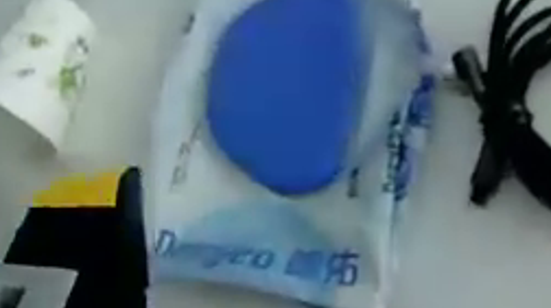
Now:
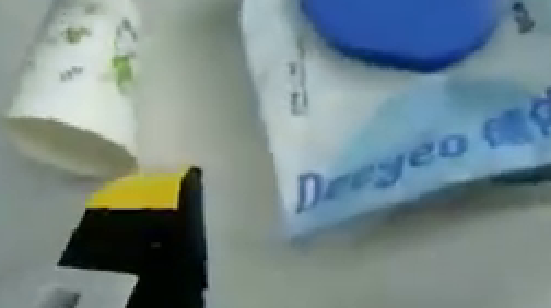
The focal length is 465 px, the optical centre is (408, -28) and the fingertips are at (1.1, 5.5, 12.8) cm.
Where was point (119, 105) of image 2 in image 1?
[57, 108]
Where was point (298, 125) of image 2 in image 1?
[172, 191]
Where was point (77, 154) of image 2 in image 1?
[16, 134]
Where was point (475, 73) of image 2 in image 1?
[303, 210]
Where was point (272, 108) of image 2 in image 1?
[159, 170]
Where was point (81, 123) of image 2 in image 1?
[23, 115]
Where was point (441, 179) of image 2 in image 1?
[245, 279]
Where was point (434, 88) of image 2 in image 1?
[271, 207]
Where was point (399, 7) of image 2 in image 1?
[268, 135]
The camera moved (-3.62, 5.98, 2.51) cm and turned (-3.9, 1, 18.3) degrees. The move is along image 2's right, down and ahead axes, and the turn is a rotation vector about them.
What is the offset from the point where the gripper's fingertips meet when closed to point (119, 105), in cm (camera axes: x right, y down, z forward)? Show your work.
Match in image 1: (57, 108)
Lens distortion: too large to triangulate
Depth by eye ≈ 16.5 cm
Right of the camera ≈ -12.4 cm
Down from the camera ≈ 5.7 cm
From the fingertips = (right, down, depth) − fingertips = (-12.4, 5.7, 16.5) − (1.1, 5.5, 12.8) = (-13.5, 0.2, 3.7) cm
Would closing now pinch that exact spot? no
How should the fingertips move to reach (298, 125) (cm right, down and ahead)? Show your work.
Match in image 1: (172, 191)
Lens distortion: too large to triangulate
Depth by eye ≈ 14.5 cm
Right of the camera ≈ -3.7 cm
Down from the camera ≈ 5.1 cm
From the fingertips = (right, down, depth) − fingertips = (-3.7, 5.1, 14.5) − (1.1, 5.5, 12.8) = (-4.8, -0.4, 1.7) cm
Would closing now pinch that exact spot? no
